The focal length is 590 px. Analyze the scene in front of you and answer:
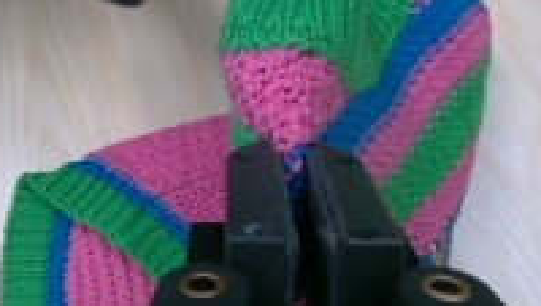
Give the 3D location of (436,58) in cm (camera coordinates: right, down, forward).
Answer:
(5.3, -3.1, 19.3)

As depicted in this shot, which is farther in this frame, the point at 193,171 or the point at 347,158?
the point at 193,171

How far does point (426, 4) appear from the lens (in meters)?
0.201

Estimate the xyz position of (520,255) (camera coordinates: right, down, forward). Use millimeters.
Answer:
(85, 35, 208)

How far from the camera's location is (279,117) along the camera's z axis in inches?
4.67

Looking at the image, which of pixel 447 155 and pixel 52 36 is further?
pixel 52 36

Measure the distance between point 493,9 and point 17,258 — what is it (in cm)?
21.6

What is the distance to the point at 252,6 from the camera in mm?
143

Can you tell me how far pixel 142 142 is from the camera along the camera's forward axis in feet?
0.744

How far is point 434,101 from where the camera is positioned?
187mm

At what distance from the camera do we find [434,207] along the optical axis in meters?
0.183

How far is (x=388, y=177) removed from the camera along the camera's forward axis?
0.174 m

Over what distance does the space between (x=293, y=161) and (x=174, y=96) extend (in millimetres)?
141

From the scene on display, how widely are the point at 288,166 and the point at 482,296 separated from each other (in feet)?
0.157

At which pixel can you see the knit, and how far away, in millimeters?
(374, 50), 175 millimeters

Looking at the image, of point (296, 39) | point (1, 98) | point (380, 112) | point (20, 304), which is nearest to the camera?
point (296, 39)

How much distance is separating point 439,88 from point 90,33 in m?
0.154

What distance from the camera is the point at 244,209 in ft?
0.272
